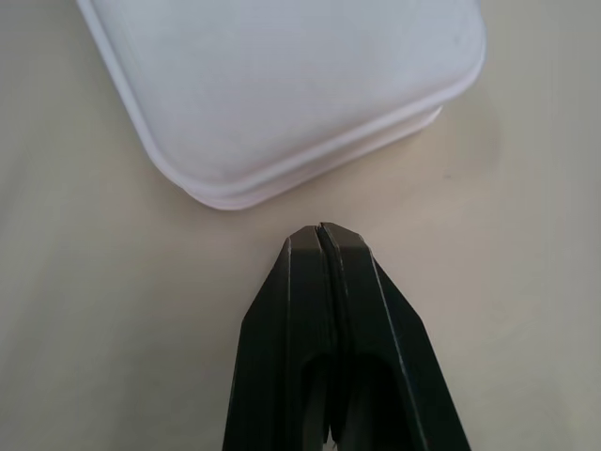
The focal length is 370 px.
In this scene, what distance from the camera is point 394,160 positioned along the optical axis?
107 millimetres

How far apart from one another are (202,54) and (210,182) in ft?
0.11

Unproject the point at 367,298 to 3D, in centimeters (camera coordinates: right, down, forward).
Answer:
(1.2, 1.2, 6.2)

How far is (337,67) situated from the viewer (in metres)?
0.10

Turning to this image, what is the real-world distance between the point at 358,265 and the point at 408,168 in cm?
5.0

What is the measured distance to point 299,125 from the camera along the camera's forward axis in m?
0.09

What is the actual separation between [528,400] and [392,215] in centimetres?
5.7

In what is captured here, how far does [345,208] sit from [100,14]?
0.286 feet

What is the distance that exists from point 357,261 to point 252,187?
3.8cm

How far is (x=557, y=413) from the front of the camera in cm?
8.9

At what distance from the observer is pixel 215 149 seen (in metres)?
0.09

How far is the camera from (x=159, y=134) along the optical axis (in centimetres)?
9.4

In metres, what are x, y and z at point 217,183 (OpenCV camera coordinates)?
(-0.019, -0.010, 0.092)

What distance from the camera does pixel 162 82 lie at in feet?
0.31

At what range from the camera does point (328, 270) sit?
70 millimetres

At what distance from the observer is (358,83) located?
9.6cm

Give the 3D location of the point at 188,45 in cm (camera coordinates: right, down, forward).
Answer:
(-2.8, -4.7, 9.5)

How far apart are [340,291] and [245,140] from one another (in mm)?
47
